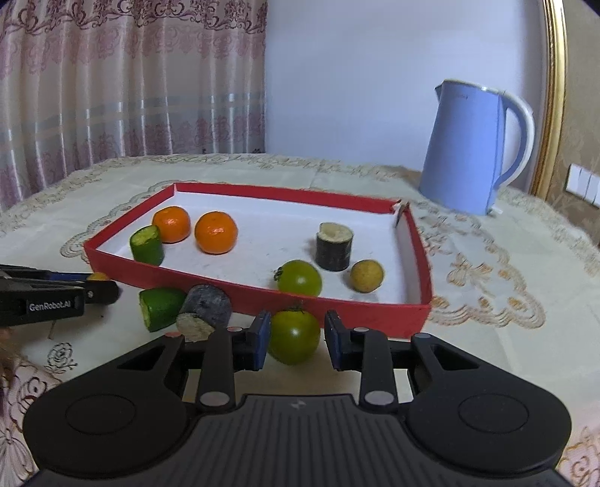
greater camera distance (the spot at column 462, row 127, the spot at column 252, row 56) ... spot at column 252, row 56
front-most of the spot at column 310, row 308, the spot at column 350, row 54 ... spot at column 310, row 308
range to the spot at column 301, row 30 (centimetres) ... 100.0
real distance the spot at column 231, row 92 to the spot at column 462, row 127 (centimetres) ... 112.3
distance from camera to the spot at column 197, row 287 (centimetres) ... 19.0
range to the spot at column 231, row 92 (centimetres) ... 116.3
